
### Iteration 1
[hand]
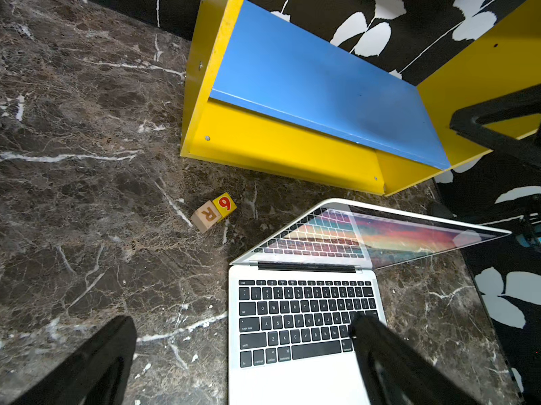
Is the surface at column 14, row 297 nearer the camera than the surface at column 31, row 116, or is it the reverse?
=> The surface at column 14, row 297.

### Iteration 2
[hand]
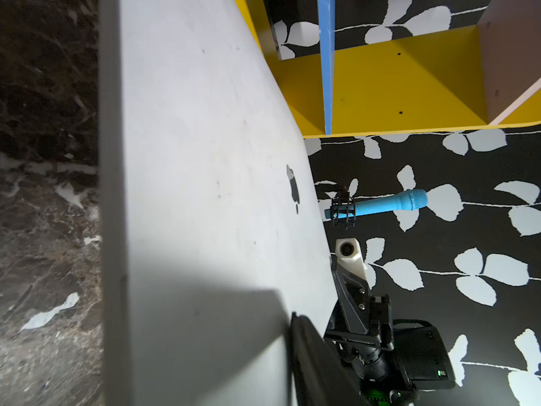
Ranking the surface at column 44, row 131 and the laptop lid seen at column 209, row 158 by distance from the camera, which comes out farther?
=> The surface at column 44, row 131.
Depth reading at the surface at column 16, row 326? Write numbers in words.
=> One hundred seven millimetres.

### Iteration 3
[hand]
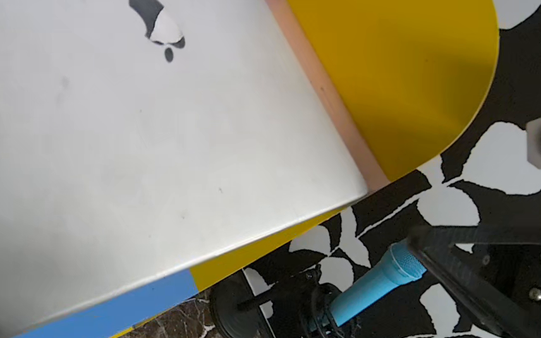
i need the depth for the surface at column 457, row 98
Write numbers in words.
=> Three hundred seventy-two millimetres.
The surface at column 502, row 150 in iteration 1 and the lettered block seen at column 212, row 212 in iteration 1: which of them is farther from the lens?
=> The lettered block seen at column 212, row 212 in iteration 1.
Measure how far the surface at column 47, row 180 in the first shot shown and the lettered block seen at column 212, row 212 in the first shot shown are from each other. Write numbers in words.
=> Two hundred eight millimetres.
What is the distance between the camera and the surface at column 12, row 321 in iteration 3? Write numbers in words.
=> Eighty-nine millimetres.
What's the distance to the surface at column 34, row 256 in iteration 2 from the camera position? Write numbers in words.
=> One hundred thirteen millimetres.
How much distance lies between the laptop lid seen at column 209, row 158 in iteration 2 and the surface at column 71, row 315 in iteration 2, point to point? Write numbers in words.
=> One hundred fifty-one millimetres.
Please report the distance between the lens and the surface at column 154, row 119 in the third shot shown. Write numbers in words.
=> One hundred sixty-seven millimetres.
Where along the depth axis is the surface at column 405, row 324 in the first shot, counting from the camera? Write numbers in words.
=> Four hundred eighty millimetres.
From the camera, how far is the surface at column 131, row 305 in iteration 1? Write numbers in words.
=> Two hundred fifty-seven millimetres.
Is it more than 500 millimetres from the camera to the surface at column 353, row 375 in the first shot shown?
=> No.
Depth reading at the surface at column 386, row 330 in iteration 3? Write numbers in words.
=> Seven hundred eighty-three millimetres.
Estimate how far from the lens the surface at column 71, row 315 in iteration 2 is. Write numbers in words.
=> One hundred thirty-three millimetres.
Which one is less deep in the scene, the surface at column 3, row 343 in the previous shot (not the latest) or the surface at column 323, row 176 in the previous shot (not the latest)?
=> The surface at column 3, row 343 in the previous shot (not the latest).
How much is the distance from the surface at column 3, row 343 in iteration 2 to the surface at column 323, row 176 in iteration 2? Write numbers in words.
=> Eight hundred thirty-one millimetres.
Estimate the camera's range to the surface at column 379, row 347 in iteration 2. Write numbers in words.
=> Two hundred eighty-three millimetres.
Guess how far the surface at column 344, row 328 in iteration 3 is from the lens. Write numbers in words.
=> Six hundred sixty-eight millimetres.
